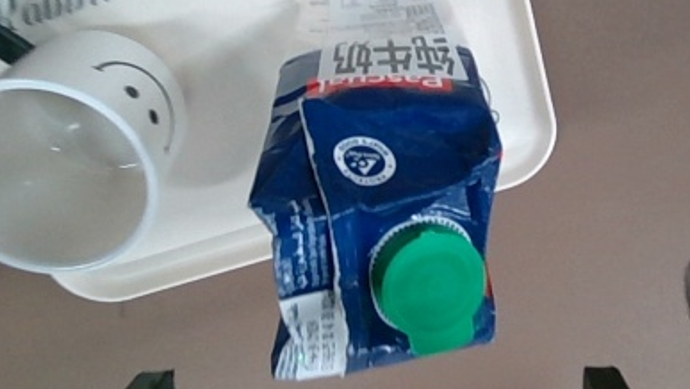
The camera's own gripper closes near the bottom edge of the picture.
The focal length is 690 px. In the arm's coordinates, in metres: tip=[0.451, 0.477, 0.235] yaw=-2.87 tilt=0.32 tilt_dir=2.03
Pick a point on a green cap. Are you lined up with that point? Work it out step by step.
Green cap: pixel (427, 291)
Where the gripper would land: (378, 318)
Offset right in the image ≈ 0.013 m
Offset up in the image ≈ 0.009 m
Image right, in the arm's axes = (cos(yaw), sin(yaw)) = (cos(-2.87), sin(-2.87)) = (-0.963, -0.268)
Image up, in the arm's axes = (-sin(yaw), cos(yaw)) = (0.268, -0.963)
Move = offset right × image right + offset up × image up = 0.013 × (-0.963, -0.268) + 0.009 × (0.268, -0.963) = (-0.010, -0.012) m
Target = tip + move = (0.451, 0.477) + (-0.010, -0.012) = (0.441, 0.465) m
Length of the move = √((-0.010)² + (-0.012)²) = 0.016 m
Lined up (within 0.02 m)? 0.016 < 0.02, so yes
